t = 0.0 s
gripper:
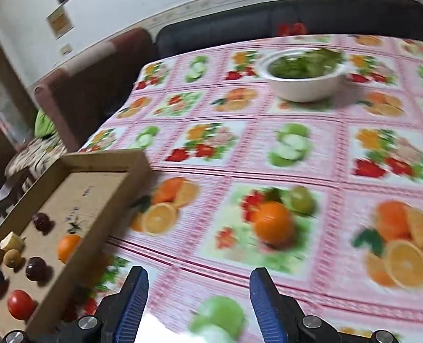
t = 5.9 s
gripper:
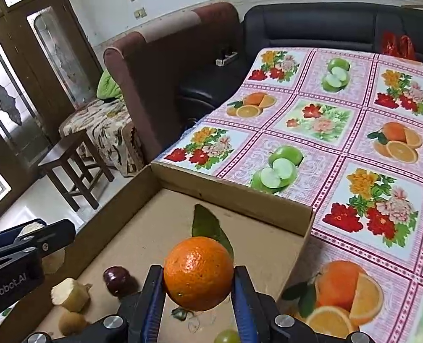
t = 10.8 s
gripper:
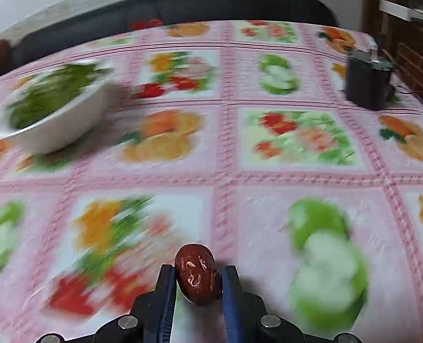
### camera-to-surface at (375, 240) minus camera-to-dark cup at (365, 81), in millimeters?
-99 millimetres

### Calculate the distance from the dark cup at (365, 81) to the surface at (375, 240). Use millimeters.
183 millimetres

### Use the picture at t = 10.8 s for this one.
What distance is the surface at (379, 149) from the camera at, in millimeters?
189 millimetres

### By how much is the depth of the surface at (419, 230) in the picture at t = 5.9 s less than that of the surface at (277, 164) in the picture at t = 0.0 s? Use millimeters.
101 millimetres

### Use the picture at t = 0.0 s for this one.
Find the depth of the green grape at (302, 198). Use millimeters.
219 millimetres

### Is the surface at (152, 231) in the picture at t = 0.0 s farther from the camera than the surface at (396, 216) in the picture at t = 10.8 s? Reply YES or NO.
YES

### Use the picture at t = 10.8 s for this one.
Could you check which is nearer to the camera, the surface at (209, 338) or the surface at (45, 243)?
the surface at (209, 338)

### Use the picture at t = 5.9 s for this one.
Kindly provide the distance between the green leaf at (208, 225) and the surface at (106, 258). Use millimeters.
119 millimetres

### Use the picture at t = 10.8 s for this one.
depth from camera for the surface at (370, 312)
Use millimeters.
103 millimetres

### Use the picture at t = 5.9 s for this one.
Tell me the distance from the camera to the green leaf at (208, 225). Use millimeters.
258 millimetres

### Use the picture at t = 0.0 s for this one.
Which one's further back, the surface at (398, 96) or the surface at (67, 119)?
the surface at (67, 119)

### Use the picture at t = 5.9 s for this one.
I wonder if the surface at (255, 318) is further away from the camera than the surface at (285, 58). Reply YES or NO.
NO

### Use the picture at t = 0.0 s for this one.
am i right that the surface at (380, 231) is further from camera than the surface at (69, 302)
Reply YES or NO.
NO

